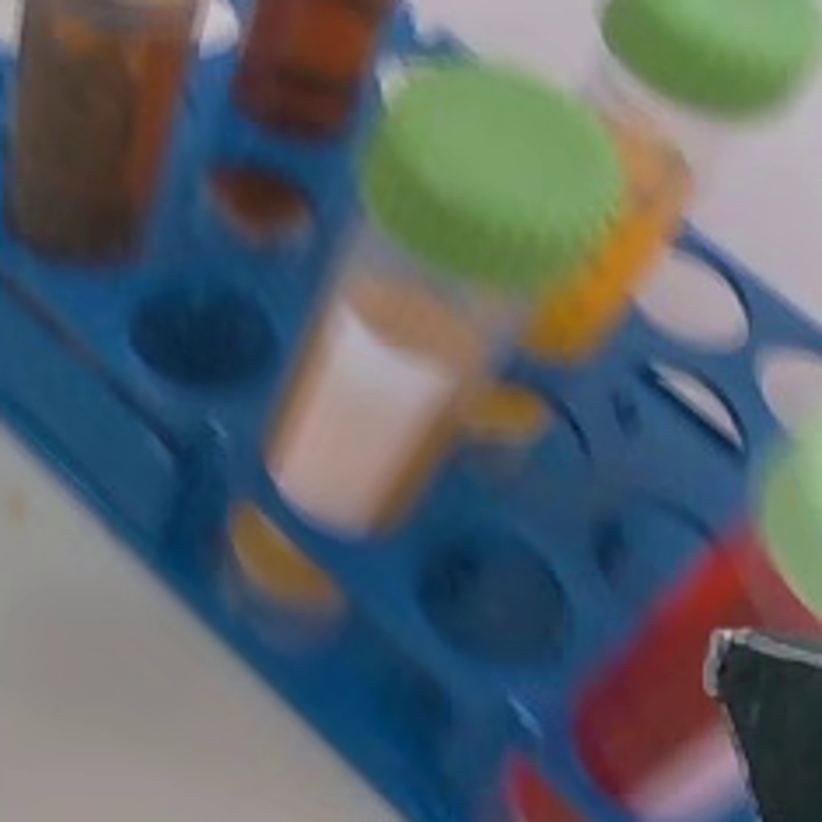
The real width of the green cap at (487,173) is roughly 31 mm.
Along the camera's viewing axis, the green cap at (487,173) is 174 mm out.
